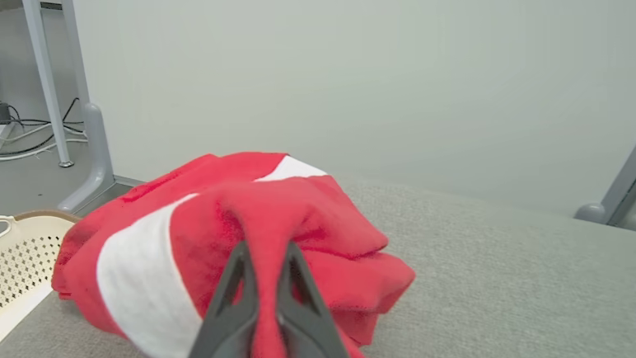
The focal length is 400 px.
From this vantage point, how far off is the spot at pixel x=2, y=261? 61.3 centimeters
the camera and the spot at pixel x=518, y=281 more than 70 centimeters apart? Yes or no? no
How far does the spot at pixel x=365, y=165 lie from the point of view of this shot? 76.8 centimeters
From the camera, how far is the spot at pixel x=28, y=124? 130.5 centimeters
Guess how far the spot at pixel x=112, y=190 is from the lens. 89.7 centimeters
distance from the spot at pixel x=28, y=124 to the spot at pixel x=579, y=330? 158.8 centimeters
